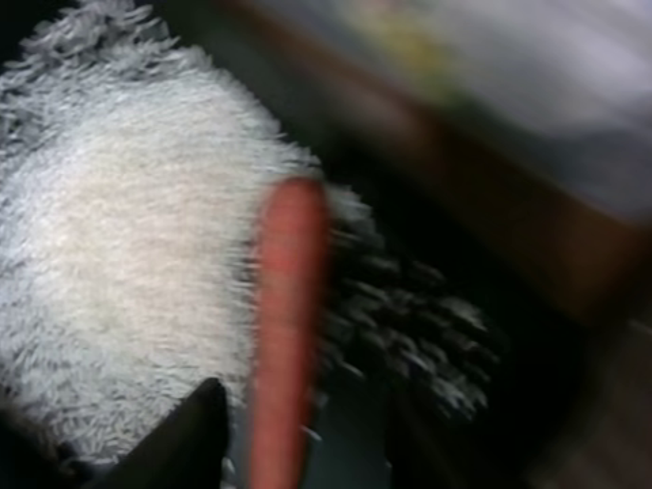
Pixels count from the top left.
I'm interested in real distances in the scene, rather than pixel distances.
(1) Based on this photo, what's the distance between point (247, 86) and point (83, 425)?
Solution: 15.8 cm
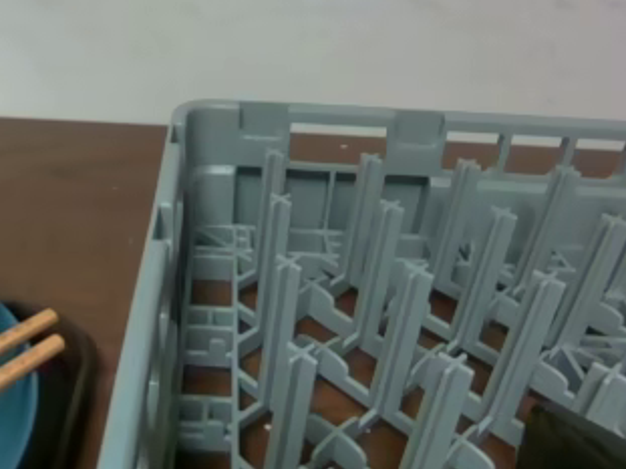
(2) Based on this photo, what's the distance between point (254, 194) and point (250, 180)?
Solution: 1.0 cm
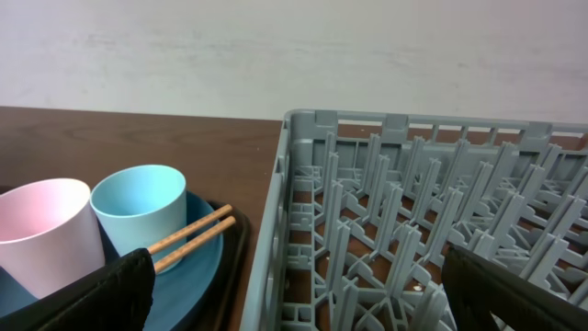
(3) Based on this photo, what's the distance between point (304, 195) and point (112, 217)?
Solution: 22.8 cm
